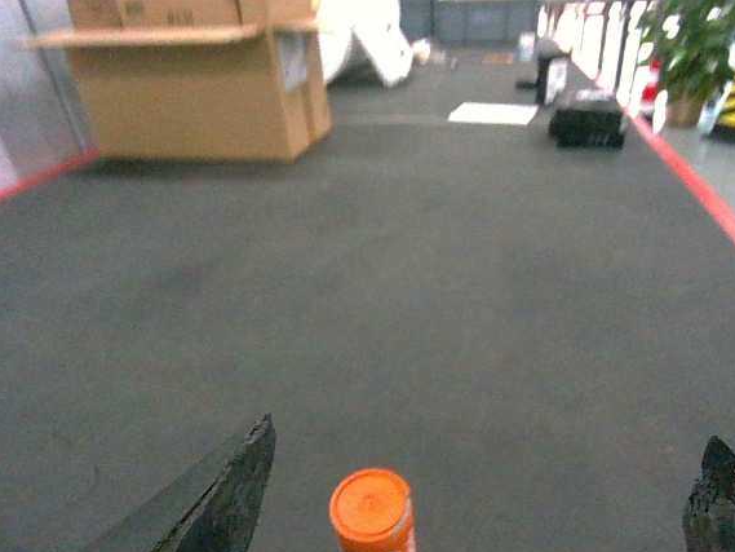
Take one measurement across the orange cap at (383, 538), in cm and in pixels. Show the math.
Real span ≈ 4.3 cm
Edge pixels: (340, 547), (415, 533)
Apparent span = √((415 − 340)² + (547 − 533)²) = 76 px
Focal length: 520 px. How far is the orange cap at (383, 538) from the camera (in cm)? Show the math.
Distance from the camera = focal length × real span / apparent span = 520 × 4.3 / 76 = 29.4 cm
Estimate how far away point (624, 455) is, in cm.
41.9
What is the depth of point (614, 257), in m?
0.709
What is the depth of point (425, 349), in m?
0.545
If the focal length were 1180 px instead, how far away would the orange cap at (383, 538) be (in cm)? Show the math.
Distance from the camera = focal length × real span / apparent span = 1180 × 4.3 / 76 = 66.8 cm
